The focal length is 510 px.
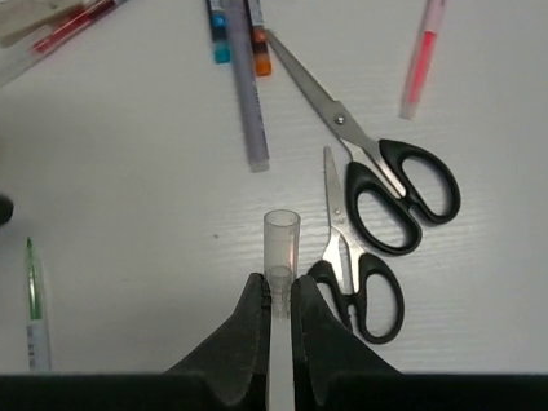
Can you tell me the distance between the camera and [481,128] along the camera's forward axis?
30.2 centimetres

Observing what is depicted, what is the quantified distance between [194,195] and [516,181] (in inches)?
7.49

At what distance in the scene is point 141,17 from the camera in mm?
309

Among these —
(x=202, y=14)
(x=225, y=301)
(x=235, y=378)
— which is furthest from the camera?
(x=202, y=14)

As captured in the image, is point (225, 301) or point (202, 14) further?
point (202, 14)

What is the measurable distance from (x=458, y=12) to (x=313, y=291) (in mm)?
255

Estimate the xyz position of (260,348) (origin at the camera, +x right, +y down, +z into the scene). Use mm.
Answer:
(-2, 25, 90)

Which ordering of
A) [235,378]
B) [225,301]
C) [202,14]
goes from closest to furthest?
[235,378] < [225,301] < [202,14]

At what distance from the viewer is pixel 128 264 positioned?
0.288 m

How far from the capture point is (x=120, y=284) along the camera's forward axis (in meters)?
0.286

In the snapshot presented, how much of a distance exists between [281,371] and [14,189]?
0.601ft

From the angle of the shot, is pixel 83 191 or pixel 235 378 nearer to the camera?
pixel 235 378

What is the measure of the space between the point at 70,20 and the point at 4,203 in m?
0.130

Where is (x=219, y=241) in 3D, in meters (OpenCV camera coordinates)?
(-0.031, 0.020, 0.291)

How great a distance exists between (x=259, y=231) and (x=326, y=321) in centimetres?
19.0

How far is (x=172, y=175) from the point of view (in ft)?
0.970

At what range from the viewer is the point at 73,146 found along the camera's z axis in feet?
0.974

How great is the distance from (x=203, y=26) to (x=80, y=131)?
9.6 cm

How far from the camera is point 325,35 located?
12.14 inches

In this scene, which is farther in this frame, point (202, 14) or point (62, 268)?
point (202, 14)

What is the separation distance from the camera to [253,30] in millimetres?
300

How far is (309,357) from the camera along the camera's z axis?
84 mm

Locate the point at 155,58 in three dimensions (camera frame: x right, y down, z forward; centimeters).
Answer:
(-7.0, -8.7, 30.5)
